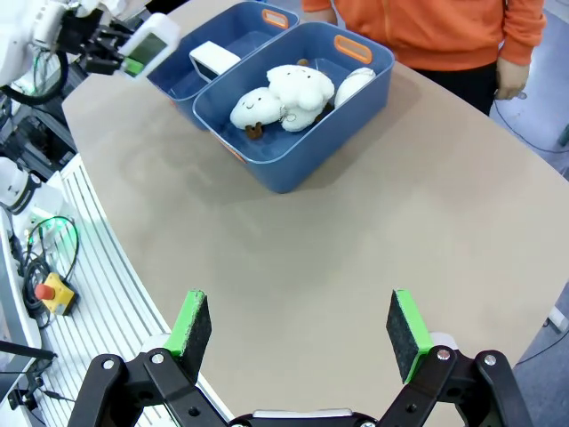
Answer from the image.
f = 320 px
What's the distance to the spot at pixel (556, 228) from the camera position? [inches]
About 14.0 in.
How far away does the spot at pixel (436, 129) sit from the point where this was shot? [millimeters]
About 464 mm.
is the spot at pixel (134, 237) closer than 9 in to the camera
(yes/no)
No.
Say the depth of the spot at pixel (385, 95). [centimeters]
About 46.6 cm.
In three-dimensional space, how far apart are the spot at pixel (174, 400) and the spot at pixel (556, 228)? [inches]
About 20.4 in.
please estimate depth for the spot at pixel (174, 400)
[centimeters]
About 7.5 cm.
